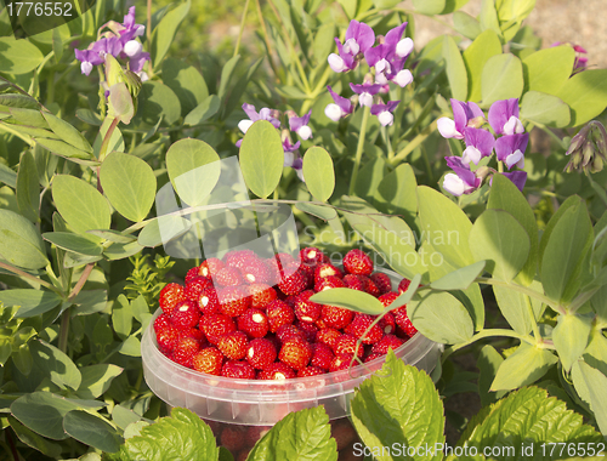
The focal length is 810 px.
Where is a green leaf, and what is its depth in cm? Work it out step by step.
Pixel: (566, 254)
Edge pixels: (555, 300), (580, 204)
Size in the image = √((580 − 555)² + (300 − 204)²) = 99 px
Physical size ≈ 3.6 cm
Distance = focal length × physical size ÷ size in the image = 810 × 3.6 ÷ 99 = 29.5 cm
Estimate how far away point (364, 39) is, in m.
0.38
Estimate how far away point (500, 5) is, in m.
0.43
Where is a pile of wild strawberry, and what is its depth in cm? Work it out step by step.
Pixel: (276, 316)
Edge pixels: (154, 323), (404, 311)
Size in the image = √((404 − 154)² + (323 − 311)²) = 250 px
Physical size ≈ 11.2 cm
Distance = focal length × physical size ÷ size in the image = 810 × 11.2 ÷ 250 = 36.3 cm
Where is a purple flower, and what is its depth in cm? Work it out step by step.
Pixel: (459, 119)
Edge pixels: (441, 135), (475, 103)
Size in the image = √((475 − 441)² + (135 − 103)²) = 47 px
Physical size ≈ 2.0 cm
Distance = focal length × physical size ÷ size in the image = 810 × 2.0 ÷ 47 = 34.5 cm
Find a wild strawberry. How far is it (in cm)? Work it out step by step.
Pixel: (277, 373)
Edge pixels: (257, 374), (294, 371)
Size in the image = √((294 − 257)² + (374 − 371)²) = 37 px
Physical size ≈ 1.5 cm
Distance = focal length × physical size ÷ size in the image = 810 × 1.5 ÷ 37 = 32.8 cm
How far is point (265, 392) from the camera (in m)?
0.33
